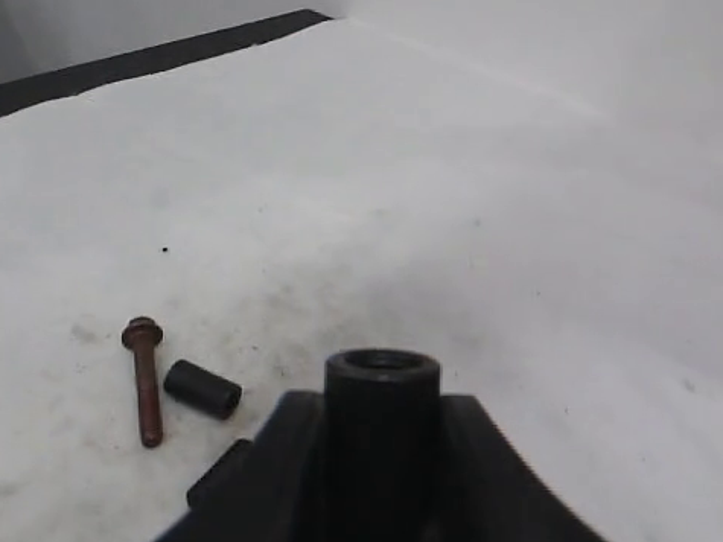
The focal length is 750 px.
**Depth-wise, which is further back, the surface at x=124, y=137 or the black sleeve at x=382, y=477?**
The surface at x=124, y=137.

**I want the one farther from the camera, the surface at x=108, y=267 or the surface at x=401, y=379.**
The surface at x=108, y=267.

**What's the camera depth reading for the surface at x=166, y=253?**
About 0.463 m.

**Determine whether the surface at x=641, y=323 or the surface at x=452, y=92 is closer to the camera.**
The surface at x=641, y=323.

